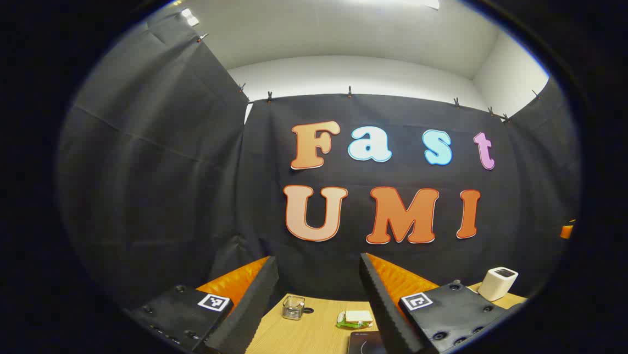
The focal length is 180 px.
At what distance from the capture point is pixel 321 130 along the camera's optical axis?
0.985 meters

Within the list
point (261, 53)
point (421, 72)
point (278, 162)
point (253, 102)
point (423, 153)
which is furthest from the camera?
point (261, 53)

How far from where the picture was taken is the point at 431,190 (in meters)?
0.742

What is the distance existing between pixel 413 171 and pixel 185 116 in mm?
1100

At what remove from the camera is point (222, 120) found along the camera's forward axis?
847 millimetres

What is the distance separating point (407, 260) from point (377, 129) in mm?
803

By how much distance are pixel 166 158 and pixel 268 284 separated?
25.21 inches

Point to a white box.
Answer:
(497, 283)

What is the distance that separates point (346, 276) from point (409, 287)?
83.0cm

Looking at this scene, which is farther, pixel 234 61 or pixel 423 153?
pixel 234 61

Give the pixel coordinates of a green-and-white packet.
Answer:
(356, 319)

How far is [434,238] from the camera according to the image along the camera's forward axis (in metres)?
0.679

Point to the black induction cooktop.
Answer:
[367,351]

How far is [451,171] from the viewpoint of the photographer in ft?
2.429

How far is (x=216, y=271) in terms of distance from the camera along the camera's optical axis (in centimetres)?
68.3

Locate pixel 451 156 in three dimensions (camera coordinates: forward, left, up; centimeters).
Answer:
(75.9, -77.0, 13.5)

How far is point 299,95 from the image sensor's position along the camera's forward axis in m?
1.121

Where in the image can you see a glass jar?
[293,307]

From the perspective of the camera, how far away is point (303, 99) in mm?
1099

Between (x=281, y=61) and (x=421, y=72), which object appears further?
(x=281, y=61)

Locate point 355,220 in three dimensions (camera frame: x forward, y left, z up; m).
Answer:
(0.803, -0.198, -0.236)
